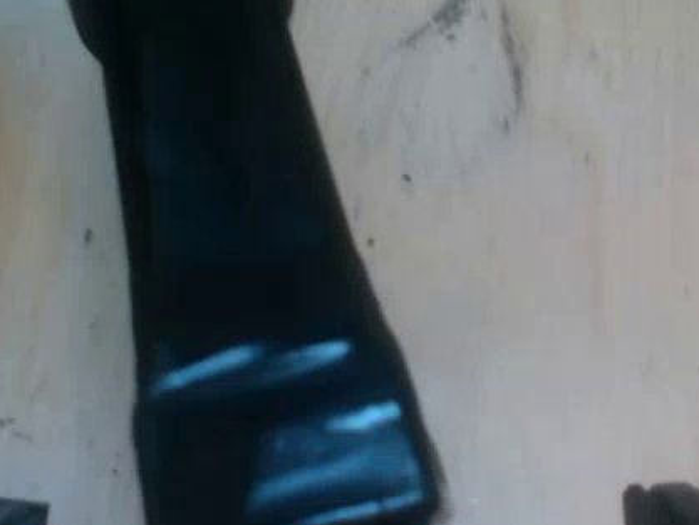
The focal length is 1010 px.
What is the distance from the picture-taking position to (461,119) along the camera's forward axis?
0.283 meters

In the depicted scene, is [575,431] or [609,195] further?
[609,195]

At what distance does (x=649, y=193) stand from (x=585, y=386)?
0.191 ft

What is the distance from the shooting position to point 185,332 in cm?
9.2

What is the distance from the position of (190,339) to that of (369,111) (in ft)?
0.652

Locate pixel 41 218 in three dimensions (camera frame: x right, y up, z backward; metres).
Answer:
(-0.081, 0.011, -0.266)

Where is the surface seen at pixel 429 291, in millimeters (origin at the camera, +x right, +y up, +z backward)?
(21, -7, -260)

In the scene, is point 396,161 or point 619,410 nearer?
point 619,410

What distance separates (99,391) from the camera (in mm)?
245

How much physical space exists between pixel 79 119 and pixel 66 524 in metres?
0.111

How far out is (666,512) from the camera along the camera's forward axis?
0.349ft

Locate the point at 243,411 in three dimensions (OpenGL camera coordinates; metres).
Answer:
(-0.009, -0.013, -0.088)

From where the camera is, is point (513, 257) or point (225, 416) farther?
point (513, 257)

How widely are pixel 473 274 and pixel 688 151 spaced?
0.070 metres

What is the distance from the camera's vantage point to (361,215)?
269 millimetres

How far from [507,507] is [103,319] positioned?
0.109 meters

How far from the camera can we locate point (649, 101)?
0.288 metres

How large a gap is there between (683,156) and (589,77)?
3.4 cm

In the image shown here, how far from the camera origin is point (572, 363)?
253mm

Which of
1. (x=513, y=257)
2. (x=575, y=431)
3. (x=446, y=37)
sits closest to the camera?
(x=575, y=431)

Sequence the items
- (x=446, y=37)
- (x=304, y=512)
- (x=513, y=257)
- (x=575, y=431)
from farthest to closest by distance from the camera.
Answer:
1. (x=446, y=37)
2. (x=513, y=257)
3. (x=575, y=431)
4. (x=304, y=512)

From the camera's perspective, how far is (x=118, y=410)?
0.798 ft

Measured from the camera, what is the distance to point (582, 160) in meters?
0.279
